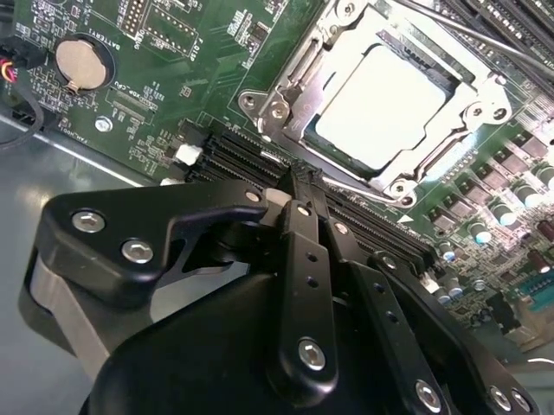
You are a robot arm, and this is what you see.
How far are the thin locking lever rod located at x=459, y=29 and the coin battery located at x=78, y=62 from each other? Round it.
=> About 0.15 m.
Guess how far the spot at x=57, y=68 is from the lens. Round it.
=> Roughly 0.14 m from the viewpoint.
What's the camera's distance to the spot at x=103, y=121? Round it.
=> Approximately 0.16 m.
